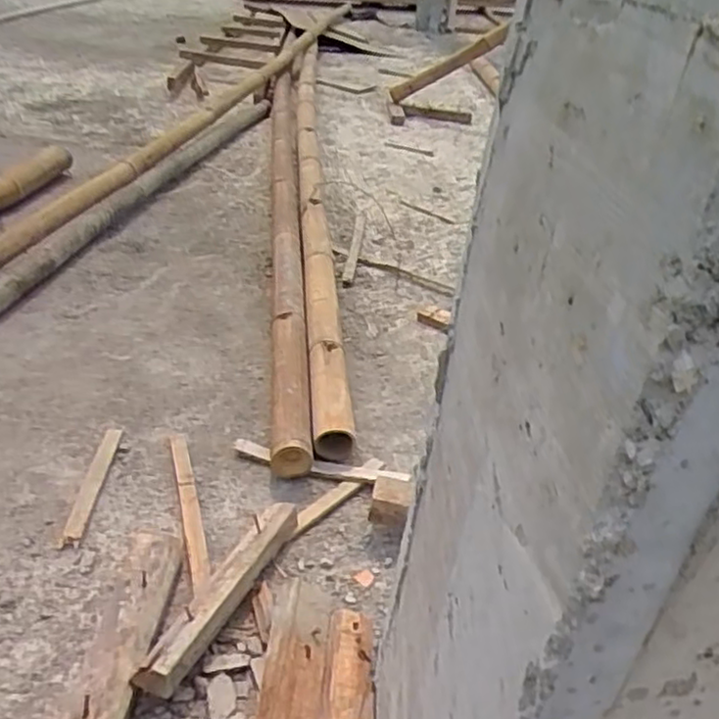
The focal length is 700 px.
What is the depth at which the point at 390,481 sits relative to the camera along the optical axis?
936mm

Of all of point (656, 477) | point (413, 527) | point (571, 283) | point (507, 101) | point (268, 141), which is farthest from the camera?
point (268, 141)

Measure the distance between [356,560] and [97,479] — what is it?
376 millimetres

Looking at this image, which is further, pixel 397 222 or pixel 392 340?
pixel 397 222

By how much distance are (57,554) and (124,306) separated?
0.607m

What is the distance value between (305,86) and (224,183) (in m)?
0.975

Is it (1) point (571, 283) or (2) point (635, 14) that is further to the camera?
(1) point (571, 283)

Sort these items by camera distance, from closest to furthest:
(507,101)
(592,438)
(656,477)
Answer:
(656,477), (592,438), (507,101)

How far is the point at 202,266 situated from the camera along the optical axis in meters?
1.547

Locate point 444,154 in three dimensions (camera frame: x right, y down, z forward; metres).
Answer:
(0.299, -0.725, 2.458)

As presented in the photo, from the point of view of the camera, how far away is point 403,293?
1575 millimetres

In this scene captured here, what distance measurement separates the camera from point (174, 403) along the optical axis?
1130 millimetres

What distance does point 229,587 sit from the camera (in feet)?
2.568

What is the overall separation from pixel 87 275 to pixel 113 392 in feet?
1.398

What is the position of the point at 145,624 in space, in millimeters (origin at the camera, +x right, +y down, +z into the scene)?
(-235, 291, 764)

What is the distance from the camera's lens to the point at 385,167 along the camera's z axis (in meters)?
2.337

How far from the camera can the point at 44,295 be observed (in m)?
1.346

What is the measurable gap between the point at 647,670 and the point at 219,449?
0.844 metres

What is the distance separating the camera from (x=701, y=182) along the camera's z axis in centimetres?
18.7

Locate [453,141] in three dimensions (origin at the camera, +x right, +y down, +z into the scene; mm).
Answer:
(352, -820, 2620)

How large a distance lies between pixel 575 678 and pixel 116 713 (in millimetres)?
560

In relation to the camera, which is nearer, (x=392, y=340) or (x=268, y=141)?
(x=392, y=340)

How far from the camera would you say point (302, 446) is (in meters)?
0.985
